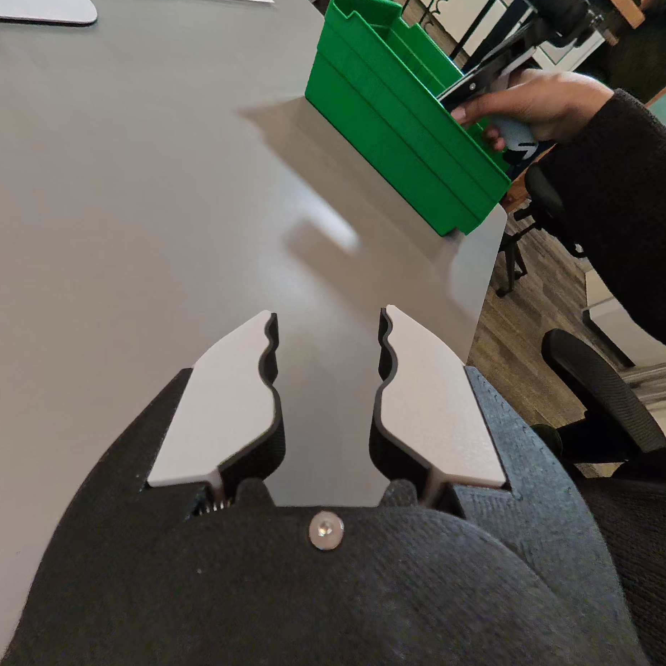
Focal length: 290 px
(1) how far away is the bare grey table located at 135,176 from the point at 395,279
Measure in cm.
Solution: 24.2 centimeters
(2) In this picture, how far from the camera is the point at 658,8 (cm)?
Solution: 113.0 centimeters
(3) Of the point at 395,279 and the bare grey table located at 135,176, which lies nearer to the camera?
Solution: The bare grey table located at 135,176
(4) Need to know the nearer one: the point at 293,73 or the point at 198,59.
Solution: The point at 198,59
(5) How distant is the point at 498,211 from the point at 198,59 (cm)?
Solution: 54.0 centimeters
